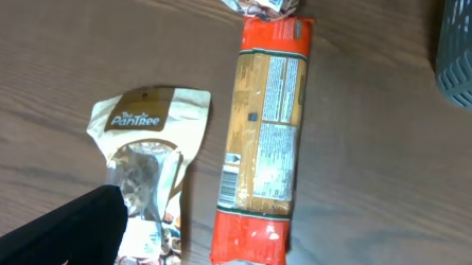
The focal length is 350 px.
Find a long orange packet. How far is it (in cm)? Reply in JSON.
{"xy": [267, 104], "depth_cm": 39.0}
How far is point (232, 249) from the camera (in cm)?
36.7
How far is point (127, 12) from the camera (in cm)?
46.5
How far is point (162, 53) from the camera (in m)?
0.449
